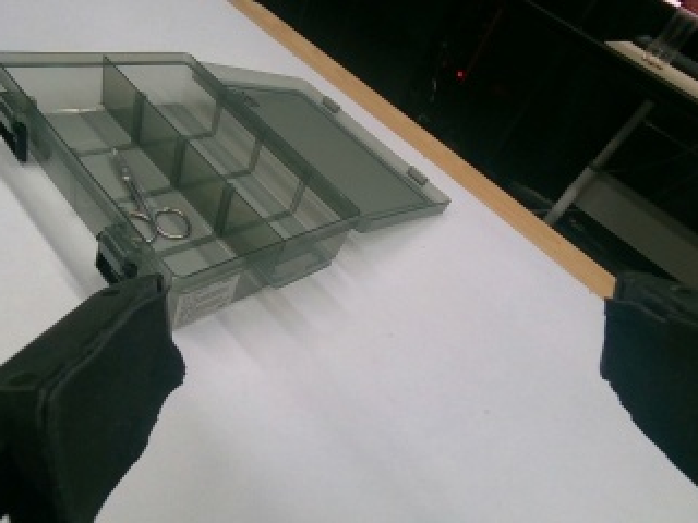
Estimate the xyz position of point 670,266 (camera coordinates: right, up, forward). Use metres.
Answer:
(1.090, -0.019, 1.603)

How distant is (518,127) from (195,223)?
5.270 feet

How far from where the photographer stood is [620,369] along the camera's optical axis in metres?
0.08

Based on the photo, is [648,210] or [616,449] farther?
[648,210]

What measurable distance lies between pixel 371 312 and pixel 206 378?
0.11m

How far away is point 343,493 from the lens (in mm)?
211

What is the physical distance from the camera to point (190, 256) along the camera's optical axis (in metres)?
0.27

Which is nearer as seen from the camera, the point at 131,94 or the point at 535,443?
the point at 535,443

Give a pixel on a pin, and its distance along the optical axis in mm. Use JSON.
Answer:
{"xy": [149, 214], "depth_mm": 280}

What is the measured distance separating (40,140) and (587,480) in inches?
14.19

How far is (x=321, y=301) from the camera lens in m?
0.29

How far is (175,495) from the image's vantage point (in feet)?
0.61

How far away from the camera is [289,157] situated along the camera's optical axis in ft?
1.06

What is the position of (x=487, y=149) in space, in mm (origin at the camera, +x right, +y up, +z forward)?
(512, 415, 1754)

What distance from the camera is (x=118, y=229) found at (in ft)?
0.72

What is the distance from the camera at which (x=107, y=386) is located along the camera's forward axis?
6.7 centimetres

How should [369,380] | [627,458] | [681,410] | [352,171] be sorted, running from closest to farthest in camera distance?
1. [681,410]
2. [369,380]
3. [627,458]
4. [352,171]

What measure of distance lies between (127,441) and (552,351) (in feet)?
1.06
